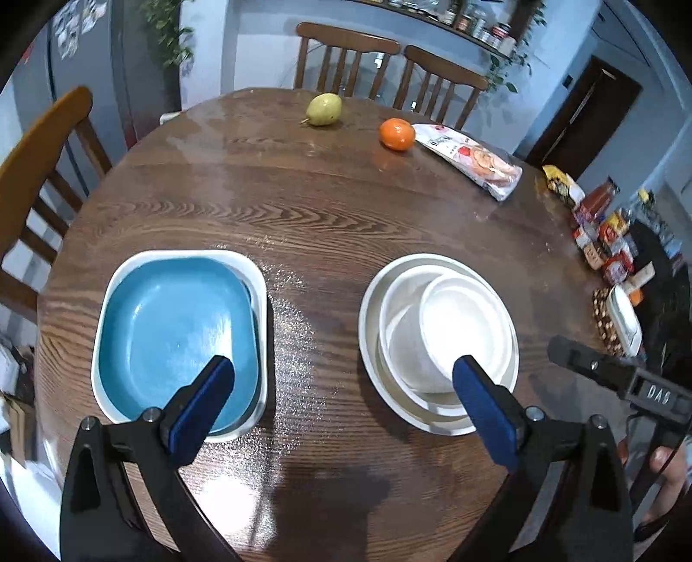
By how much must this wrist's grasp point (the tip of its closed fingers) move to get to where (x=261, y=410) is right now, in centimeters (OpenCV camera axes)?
(-5.5, 4.7, 2.0)

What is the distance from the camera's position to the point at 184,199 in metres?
0.252

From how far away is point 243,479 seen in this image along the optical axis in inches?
5.58

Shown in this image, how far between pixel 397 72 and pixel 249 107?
3.125ft

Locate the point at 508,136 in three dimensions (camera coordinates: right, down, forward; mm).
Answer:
(999, -915, 1245)

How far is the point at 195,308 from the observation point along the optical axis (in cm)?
18.2

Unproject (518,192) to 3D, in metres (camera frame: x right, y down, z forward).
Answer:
(0.375, -0.201, 0.470)

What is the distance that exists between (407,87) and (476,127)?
59.8 centimetres

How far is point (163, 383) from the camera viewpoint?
14.9 centimetres

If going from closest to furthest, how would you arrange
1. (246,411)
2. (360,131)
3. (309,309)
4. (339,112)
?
(246,411) → (309,309) → (339,112) → (360,131)

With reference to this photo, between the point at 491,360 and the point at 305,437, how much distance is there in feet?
0.494

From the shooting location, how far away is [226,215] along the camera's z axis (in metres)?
0.254

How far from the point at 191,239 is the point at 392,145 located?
327 millimetres

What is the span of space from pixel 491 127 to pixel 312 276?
5.288ft

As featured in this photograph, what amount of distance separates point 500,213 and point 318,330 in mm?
371

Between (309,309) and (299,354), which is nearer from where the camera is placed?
(299,354)

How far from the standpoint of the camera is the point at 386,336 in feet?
0.543

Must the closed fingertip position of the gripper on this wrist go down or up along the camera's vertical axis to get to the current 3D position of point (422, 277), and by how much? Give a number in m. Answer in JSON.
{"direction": "up", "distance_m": 0.039}

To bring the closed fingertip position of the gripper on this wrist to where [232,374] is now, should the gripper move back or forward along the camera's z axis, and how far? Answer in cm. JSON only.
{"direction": "back", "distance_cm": 2.6}

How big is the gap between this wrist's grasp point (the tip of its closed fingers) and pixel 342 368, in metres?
0.082

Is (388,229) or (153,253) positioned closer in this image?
(153,253)

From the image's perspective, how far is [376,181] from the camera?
0.339 metres

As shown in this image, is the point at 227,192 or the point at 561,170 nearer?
the point at 227,192

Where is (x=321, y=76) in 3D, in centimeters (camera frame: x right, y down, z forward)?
(-11.2, -89.4, 88.4)

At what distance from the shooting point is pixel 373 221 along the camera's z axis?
0.975ft

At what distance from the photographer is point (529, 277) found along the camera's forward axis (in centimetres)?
32.7

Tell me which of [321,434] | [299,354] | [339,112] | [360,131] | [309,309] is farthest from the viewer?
[360,131]
